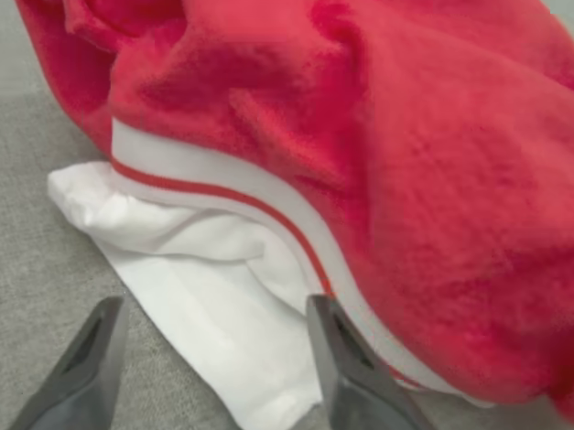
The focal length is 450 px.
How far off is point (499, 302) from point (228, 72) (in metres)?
0.083

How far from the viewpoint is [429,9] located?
13.7 cm

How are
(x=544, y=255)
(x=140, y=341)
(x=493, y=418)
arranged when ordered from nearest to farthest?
(x=544, y=255)
(x=140, y=341)
(x=493, y=418)

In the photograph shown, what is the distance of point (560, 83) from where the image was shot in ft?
0.468

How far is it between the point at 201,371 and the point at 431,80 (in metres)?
0.095

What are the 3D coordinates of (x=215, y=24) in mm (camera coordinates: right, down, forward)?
(-17, -43, 107)

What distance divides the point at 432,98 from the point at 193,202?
67mm

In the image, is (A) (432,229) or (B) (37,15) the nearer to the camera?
(A) (432,229)

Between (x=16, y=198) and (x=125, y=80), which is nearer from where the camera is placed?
(x=125, y=80)

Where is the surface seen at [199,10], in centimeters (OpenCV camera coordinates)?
(-2.1, -4.7, 10.8)

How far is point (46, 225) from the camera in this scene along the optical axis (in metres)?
0.141

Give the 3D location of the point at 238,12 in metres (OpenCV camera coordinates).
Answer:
(-0.012, -0.047, 0.111)

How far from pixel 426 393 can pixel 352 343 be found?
6.9 cm

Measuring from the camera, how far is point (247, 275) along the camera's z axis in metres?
0.149

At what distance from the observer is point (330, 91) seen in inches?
4.54

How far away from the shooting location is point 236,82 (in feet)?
0.369

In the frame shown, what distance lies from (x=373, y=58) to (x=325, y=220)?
40 millimetres

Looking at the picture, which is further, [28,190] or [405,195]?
[28,190]

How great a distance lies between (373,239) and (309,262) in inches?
0.89

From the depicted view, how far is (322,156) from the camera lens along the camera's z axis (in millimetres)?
117

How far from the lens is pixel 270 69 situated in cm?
11.1

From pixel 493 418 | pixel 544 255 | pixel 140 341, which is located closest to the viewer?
pixel 544 255

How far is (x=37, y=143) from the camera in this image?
0.168 metres
